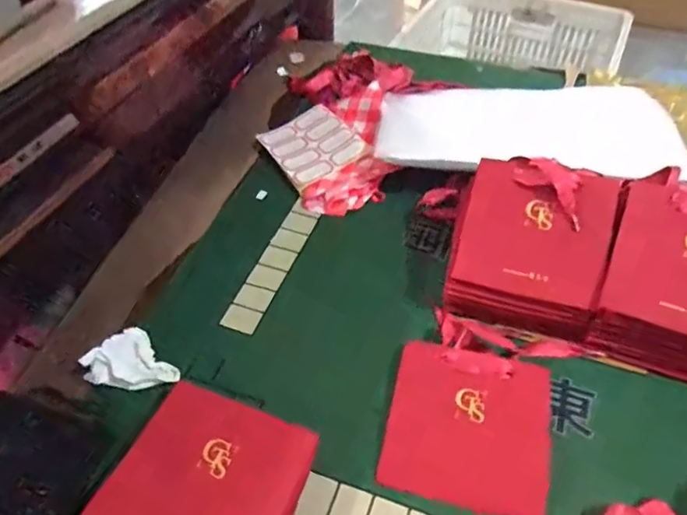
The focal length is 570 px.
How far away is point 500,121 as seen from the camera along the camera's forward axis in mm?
758

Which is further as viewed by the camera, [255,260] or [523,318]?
[255,260]

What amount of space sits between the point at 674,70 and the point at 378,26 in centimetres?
115.6

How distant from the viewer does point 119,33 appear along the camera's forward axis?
0.541 meters

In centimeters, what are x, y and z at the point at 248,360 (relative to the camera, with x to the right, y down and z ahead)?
(-9.3, 10.2, 55.8)

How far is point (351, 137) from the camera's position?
76.0 centimetres

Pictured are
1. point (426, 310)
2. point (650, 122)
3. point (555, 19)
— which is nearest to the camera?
point (426, 310)

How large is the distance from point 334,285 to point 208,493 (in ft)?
0.848

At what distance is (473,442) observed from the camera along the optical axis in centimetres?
49.8

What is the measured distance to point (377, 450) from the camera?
505 mm

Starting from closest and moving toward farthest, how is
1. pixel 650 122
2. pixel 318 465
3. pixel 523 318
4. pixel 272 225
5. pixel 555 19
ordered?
pixel 318 465 < pixel 523 318 < pixel 272 225 < pixel 650 122 < pixel 555 19

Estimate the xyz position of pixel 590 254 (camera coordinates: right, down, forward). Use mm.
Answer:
(239, -3, 547)

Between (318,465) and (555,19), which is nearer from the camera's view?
(318,465)

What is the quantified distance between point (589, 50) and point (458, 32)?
323mm

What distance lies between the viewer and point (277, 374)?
1.820 ft

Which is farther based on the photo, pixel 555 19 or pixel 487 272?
pixel 555 19

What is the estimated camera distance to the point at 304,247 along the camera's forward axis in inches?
25.96

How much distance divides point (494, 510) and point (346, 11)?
206.6 centimetres

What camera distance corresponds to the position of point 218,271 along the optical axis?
0.633m

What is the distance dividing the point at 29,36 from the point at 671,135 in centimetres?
76.7

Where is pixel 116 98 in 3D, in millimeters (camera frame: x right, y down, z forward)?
(-221, -155, 550)

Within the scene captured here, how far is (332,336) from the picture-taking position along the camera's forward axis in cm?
59.3

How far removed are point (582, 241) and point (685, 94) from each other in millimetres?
501
